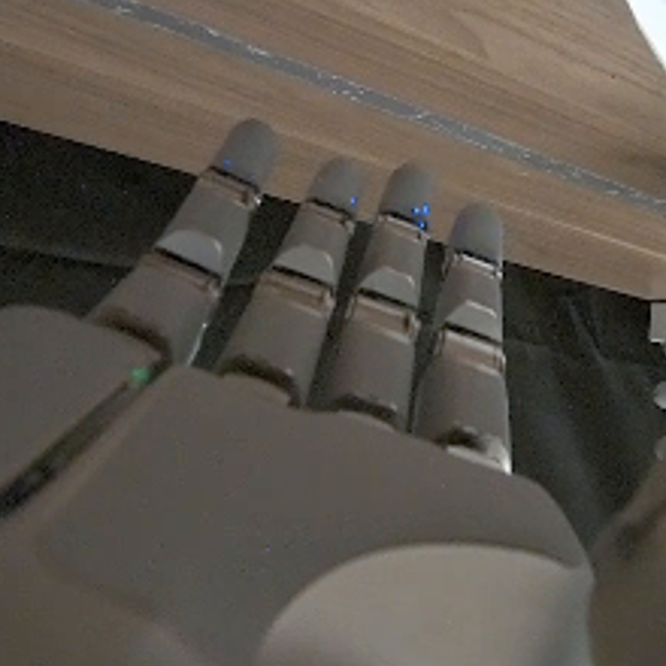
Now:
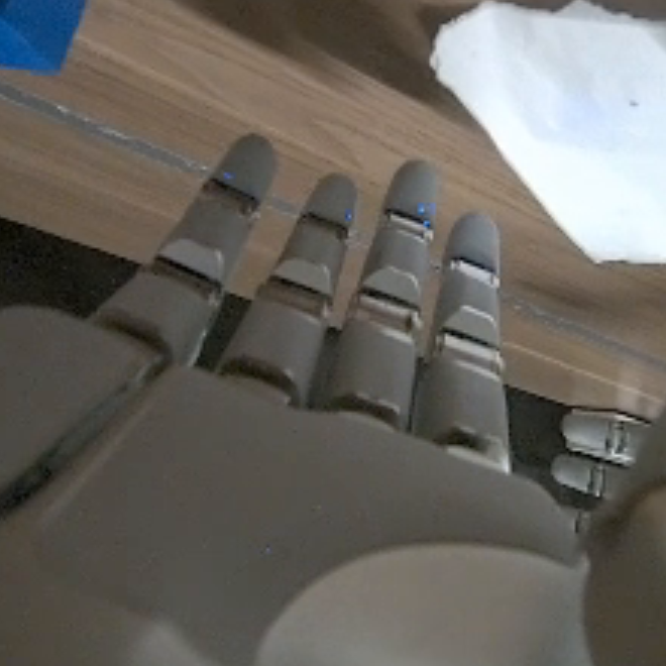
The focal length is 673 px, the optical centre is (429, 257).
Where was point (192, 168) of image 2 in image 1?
[321, 77]
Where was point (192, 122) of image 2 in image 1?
[332, 30]
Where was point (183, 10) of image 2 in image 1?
out of view
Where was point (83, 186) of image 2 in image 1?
[210, 111]
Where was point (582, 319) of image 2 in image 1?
out of view
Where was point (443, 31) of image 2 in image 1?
out of view
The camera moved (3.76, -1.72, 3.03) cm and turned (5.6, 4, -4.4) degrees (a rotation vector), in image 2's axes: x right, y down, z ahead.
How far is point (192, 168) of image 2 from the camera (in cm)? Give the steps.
Match in image 1: (321, 77)
Lens distortion: small, but non-square pixels can throw off triangulation
Depth by eye ≈ 31.7 cm
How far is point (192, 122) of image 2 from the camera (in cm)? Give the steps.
Match in image 1: (332, 30)
Lens distortion: small, but non-square pixels can throw off triangulation
Depth by eye ≈ 26.7 cm
